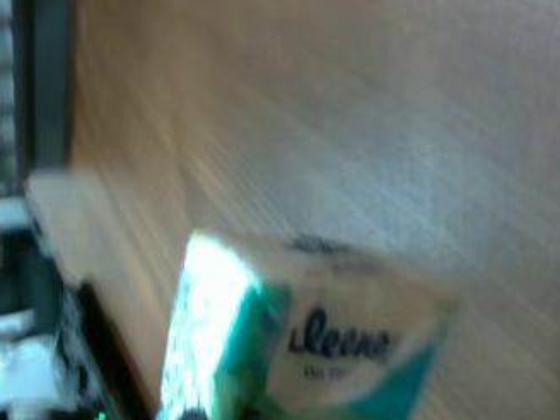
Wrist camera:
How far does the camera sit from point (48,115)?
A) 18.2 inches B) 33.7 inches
A
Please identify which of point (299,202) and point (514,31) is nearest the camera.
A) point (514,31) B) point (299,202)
A
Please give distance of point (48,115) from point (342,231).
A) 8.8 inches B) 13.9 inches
B
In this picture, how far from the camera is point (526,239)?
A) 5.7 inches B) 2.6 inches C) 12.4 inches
A
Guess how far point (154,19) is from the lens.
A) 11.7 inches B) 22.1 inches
A
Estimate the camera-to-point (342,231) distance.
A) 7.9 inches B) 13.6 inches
A
